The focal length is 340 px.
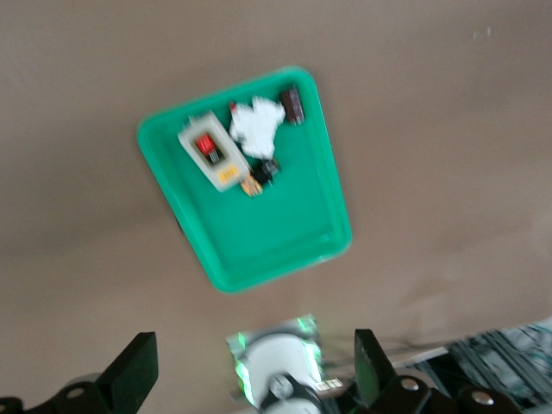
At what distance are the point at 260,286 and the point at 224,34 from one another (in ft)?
1.440

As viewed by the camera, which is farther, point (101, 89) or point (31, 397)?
point (31, 397)

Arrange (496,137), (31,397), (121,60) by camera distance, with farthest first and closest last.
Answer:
(31,397)
(496,137)
(121,60)

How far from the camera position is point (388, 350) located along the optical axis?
816mm

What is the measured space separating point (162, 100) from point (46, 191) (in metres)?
0.227

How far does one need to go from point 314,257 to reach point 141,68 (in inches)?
16.11

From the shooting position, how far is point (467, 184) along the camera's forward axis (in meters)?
0.631

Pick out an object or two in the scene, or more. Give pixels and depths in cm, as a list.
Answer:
- green tray (285, 250): 62.3 cm

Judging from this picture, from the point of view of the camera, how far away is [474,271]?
2.436 feet

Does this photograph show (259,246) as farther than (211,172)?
Yes

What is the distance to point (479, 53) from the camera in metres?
0.521

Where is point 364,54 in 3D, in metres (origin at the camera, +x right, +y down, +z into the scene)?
(0.126, -0.230, 0.491)

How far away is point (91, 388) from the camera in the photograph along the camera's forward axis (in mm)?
106

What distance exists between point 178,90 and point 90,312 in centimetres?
43.6

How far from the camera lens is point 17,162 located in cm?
47.2

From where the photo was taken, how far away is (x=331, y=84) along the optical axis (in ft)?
1.648

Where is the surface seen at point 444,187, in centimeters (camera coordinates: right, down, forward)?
(31.2, -4.3, 62.5)

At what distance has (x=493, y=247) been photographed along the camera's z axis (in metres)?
0.721
